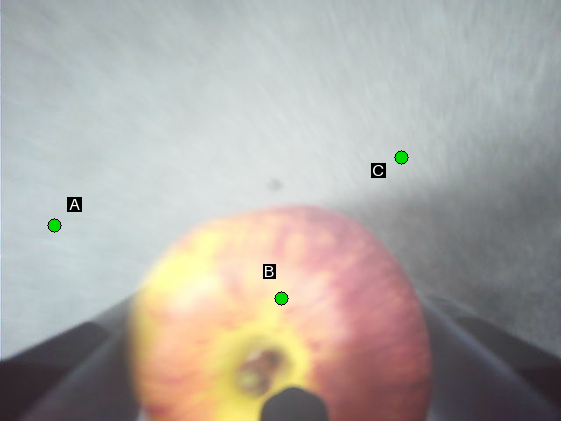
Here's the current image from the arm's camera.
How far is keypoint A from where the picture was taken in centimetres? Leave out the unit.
16
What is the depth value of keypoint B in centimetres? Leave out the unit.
8
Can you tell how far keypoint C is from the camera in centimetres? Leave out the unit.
14
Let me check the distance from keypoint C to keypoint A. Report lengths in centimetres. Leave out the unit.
14
